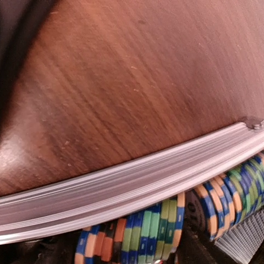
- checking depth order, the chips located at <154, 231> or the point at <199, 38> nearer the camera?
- The chips located at <154, 231>
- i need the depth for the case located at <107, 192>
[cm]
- 7.4 centimetres
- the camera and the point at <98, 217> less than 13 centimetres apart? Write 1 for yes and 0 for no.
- 1
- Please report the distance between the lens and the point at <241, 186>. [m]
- 0.082 metres
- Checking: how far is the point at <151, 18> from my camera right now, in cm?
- 7.8 centimetres
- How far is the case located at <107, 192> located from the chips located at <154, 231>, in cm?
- 2.5 centimetres
